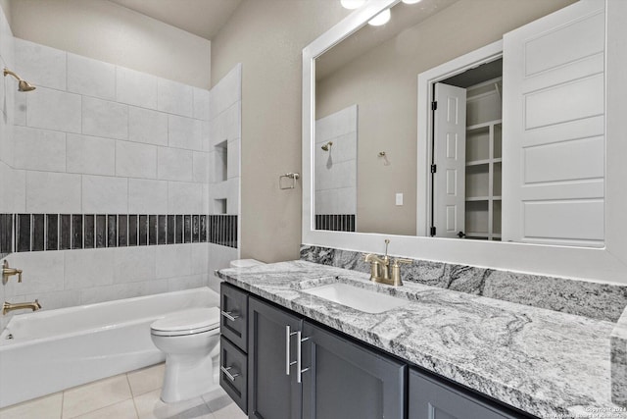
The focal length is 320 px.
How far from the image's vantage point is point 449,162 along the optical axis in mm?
1207

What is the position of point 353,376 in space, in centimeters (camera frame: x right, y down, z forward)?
(10, 43, 82)

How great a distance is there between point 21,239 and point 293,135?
2147 mm

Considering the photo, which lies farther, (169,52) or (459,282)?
(169,52)

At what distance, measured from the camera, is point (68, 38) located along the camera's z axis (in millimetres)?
2531

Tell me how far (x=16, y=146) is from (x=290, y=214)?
2.08 metres

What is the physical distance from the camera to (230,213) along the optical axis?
2.84m

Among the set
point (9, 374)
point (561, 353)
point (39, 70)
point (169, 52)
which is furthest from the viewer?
point (169, 52)

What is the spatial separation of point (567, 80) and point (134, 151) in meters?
3.02

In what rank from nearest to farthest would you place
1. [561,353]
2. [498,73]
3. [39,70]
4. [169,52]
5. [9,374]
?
1. [561,353]
2. [498,73]
3. [9,374]
4. [39,70]
5. [169,52]

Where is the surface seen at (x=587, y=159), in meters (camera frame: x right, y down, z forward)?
(0.75, -0.14, 0.87)

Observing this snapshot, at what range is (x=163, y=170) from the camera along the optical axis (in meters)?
2.98

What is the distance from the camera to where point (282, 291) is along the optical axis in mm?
1160

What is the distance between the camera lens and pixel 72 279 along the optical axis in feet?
8.30

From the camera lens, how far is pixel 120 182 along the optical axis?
2.76m

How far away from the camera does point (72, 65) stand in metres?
2.53

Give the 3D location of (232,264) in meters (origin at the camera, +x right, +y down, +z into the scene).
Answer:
(-0.62, 0.42, 2.41)

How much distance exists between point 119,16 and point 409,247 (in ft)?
10.3

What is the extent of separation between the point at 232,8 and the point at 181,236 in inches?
84.4

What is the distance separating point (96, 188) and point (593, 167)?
314cm

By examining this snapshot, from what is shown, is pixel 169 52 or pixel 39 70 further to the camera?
pixel 169 52

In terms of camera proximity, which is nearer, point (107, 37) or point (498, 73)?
point (498, 73)

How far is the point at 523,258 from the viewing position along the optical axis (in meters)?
0.98
